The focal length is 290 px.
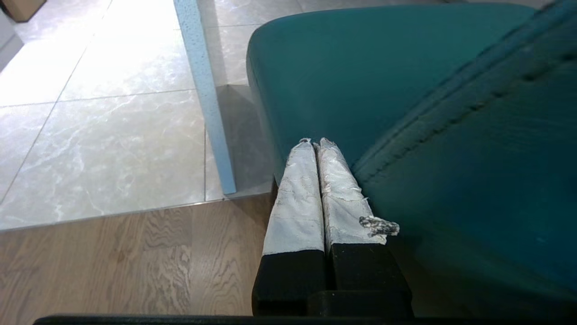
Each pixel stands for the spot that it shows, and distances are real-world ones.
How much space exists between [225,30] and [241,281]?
1.35 meters

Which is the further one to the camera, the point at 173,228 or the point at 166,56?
the point at 166,56

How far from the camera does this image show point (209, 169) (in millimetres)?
975

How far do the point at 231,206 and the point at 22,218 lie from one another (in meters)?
0.59

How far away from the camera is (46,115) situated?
1.12 m

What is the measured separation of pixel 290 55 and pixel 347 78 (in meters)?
0.07

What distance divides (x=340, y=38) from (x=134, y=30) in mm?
1621

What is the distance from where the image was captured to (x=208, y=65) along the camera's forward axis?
0.59 m

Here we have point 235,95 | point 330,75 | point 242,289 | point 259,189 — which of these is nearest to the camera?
point 330,75

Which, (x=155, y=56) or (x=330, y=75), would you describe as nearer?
(x=330, y=75)

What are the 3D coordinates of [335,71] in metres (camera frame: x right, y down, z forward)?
(0.049, -0.098, 0.306)

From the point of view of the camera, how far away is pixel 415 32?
1.111ft

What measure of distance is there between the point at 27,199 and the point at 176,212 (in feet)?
1.49

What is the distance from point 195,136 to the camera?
1068mm

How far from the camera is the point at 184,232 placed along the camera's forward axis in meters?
0.83

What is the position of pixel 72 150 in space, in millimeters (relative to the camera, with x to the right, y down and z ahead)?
(-749, -55, 1011)

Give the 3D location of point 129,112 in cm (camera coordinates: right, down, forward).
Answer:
(-62.4, -21.1, 114.5)

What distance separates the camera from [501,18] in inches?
13.84

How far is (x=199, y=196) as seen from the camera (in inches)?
35.81

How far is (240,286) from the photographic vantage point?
740 millimetres

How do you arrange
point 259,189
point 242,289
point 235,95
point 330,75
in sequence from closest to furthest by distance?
1. point 330,75
2. point 242,289
3. point 259,189
4. point 235,95

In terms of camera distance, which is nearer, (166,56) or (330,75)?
(330,75)

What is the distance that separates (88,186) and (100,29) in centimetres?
109.3
